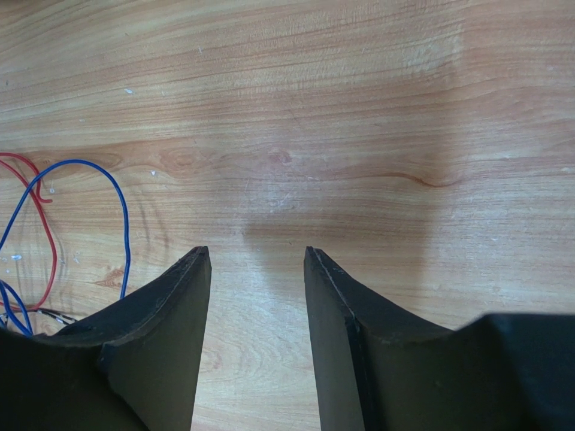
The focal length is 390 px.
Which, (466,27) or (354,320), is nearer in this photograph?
(354,320)

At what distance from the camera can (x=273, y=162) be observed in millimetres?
161

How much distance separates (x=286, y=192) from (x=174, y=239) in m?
0.061

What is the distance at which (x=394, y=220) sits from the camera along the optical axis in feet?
0.492

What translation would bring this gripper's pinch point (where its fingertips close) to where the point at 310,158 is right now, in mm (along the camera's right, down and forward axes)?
(22, -40, 7)

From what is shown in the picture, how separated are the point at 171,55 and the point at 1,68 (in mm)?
112

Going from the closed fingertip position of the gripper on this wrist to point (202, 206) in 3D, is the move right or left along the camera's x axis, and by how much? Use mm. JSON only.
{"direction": "left", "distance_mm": 26}

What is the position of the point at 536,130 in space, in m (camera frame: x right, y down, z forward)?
(0.081, -0.028, 0.132)

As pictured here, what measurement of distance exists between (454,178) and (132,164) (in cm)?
14.2

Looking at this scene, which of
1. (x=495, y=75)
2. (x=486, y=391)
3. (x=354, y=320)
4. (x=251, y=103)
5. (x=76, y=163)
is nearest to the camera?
(x=486, y=391)

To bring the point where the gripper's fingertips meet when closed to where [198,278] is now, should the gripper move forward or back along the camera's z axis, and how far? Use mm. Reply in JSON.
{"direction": "back", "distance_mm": 29}

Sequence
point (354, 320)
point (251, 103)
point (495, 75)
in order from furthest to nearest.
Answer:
point (251, 103), point (495, 75), point (354, 320)

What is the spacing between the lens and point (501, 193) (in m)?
0.138

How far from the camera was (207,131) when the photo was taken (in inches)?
6.61

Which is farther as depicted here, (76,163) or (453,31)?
(76,163)

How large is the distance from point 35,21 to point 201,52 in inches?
3.97

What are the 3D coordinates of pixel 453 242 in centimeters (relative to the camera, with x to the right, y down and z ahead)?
(6.0, 1.0, 14.5)

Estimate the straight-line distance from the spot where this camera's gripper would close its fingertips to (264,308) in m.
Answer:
0.034

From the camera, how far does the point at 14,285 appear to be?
22.3cm

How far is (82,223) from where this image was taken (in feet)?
0.650

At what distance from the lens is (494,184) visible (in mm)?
138

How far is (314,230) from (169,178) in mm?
73

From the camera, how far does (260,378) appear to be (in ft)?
0.586

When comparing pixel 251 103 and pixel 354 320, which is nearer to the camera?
pixel 354 320

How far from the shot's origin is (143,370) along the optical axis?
0.213ft

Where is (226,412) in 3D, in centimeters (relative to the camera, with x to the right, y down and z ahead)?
(-3.1, 9.7, 18.8)

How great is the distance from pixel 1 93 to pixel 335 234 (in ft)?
0.656
